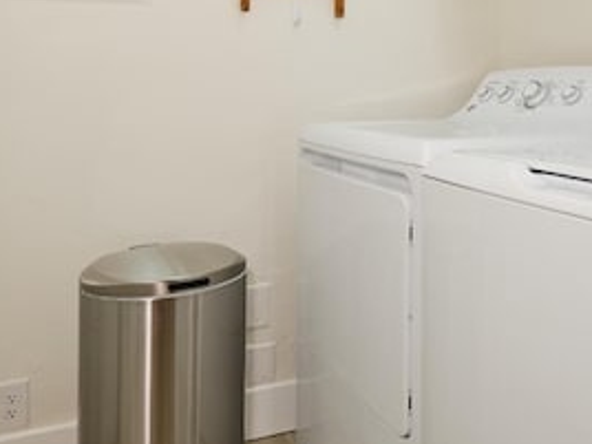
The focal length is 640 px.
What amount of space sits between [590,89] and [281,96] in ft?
2.98

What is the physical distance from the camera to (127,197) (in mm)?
1894

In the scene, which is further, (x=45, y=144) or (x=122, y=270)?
(x=45, y=144)

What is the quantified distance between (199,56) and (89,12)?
318 millimetres

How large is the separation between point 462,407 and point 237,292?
0.68m

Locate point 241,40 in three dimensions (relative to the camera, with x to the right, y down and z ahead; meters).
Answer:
(-0.16, -0.55, 1.91)

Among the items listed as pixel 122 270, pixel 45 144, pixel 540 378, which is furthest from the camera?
pixel 45 144

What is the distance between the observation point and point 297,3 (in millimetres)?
1935

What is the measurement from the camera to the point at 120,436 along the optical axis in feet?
5.05

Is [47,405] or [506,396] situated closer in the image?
[506,396]

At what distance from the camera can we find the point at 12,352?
1877 mm

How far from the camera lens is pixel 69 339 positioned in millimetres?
1916

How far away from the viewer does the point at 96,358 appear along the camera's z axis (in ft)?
5.04

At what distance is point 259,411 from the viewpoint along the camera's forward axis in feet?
6.90

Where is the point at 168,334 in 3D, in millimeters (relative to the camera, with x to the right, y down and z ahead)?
(-273, 239, 1512)

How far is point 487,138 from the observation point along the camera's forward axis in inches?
51.3

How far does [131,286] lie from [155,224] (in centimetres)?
47

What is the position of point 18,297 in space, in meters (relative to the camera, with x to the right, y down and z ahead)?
(-0.73, 0.19, 1.86)

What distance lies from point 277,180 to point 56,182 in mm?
620

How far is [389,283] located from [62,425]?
112cm

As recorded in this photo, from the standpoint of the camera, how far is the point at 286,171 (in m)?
2.01

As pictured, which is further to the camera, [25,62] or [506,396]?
[25,62]

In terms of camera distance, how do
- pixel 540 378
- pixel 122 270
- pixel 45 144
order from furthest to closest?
pixel 45 144, pixel 122 270, pixel 540 378
